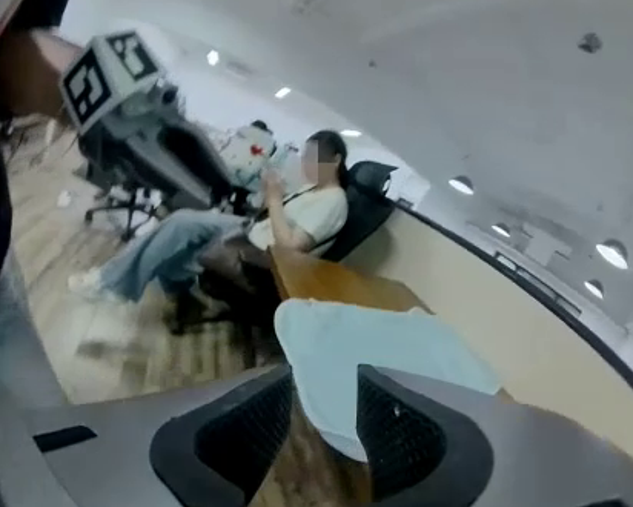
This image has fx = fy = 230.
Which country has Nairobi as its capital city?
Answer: Nairobi is the capital city of Kenya.
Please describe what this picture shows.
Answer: The picture shows a tilted indoor view past the dark jaws of a gripper, with a pale blue cloth on a wooden surface, a seated person in a light top and jeans whose face is obscured, and a device bearing black-and-white square markers at the upper left.
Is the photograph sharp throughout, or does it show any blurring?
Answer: The photograph is noticeably blurred in places, particularly in the background.
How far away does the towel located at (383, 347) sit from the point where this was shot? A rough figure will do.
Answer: 42 centimetres
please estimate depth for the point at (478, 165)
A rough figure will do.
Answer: 421 centimetres
